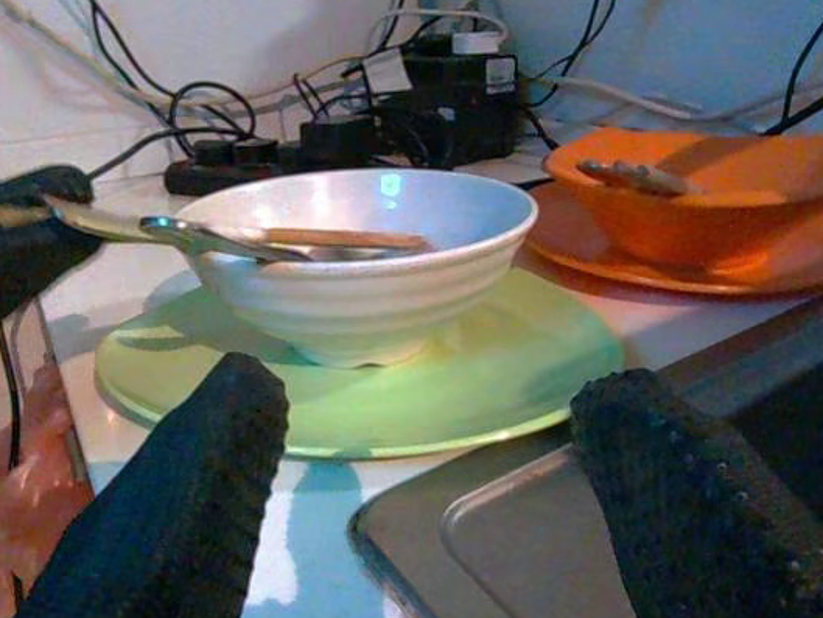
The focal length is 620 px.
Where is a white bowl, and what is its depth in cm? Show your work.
Location: (350, 313)
Opposite edges: (193, 268), (507, 268)
Span in the image = 507 − 193 = 314 px
Real span ≈ 12.2 cm
Distance = focal length × real span ÷ span in the image = 620 × 12.2 ÷ 314 = 24.1 cm
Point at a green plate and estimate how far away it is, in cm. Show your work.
Location: (498, 375)
Opposite edges: (100, 385), (621, 352)
Span in the image = √((621 − 100)² + (385 − 352)²) = 522 px
Real span ≈ 22.3 cm
Distance = focal length × real span ÷ span in the image = 620 × 22.3 ÷ 522 = 26.5 cm
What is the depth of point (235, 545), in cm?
7.6
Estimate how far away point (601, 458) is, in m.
0.094
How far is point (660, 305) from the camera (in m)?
0.340
